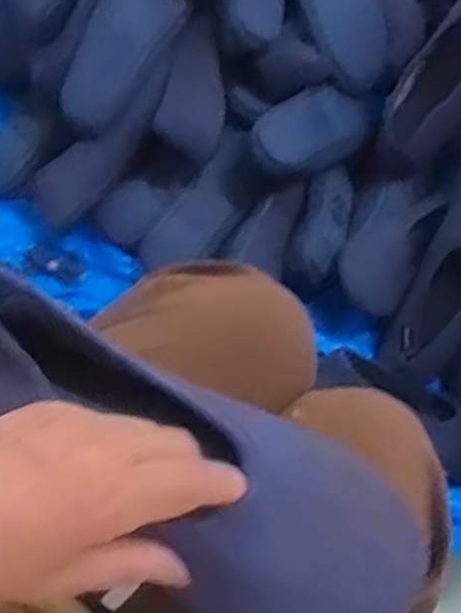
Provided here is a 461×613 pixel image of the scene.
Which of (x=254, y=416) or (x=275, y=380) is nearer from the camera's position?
(x=254, y=416)

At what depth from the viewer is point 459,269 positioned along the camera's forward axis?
876 mm

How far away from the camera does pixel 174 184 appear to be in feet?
3.048

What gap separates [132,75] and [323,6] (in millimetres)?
240

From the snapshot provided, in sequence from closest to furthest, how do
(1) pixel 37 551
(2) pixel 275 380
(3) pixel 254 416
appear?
(1) pixel 37 551 < (3) pixel 254 416 < (2) pixel 275 380

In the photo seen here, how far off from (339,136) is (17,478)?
0.761 metres

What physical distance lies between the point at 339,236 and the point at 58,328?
2.024ft

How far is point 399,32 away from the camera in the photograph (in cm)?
98.8

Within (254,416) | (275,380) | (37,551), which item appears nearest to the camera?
(37,551)

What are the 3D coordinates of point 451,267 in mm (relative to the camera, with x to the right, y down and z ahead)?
(245, -40, 884)

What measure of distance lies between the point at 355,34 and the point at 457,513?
1.874 ft

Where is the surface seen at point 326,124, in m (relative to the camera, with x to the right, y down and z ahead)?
(0.110, -0.209, 0.940)

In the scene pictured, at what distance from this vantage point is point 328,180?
942 millimetres

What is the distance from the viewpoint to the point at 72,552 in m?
0.271

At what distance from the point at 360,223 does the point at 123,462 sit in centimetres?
72.0

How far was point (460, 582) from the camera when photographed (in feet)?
2.889

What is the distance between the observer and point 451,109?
3.074ft

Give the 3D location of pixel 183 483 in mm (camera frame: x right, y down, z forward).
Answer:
(-19, 71, 293)

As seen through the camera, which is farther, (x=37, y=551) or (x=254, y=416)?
(x=254, y=416)

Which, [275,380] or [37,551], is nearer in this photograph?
[37,551]

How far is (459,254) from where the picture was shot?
879 millimetres

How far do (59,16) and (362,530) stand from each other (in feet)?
2.620

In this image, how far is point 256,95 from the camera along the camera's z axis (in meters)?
0.907
